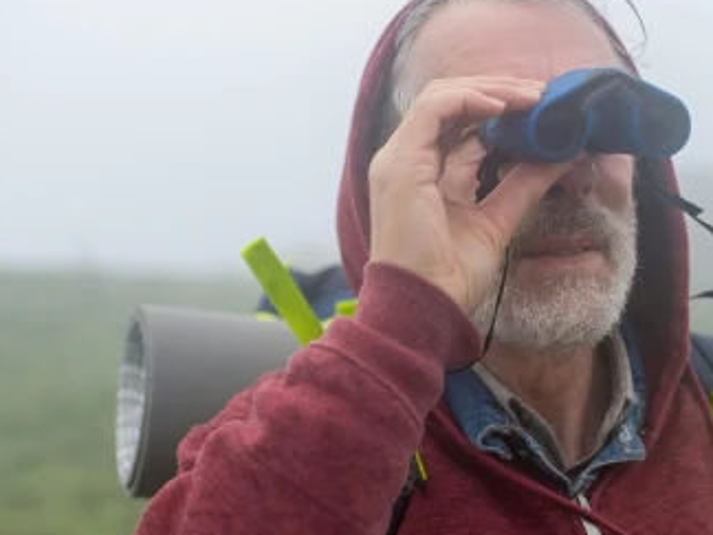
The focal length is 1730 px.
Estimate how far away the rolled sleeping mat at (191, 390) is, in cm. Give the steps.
Edges: (120, 483), (282, 323)
Physical span ~ 15.3 cm
Apparent span = sqrt((282 - 120)**2 + (483 - 323)**2) = 228 px
Depth = focal length * physical span / apparent span = 1730 * 15.3 / 228 = 116.1 cm
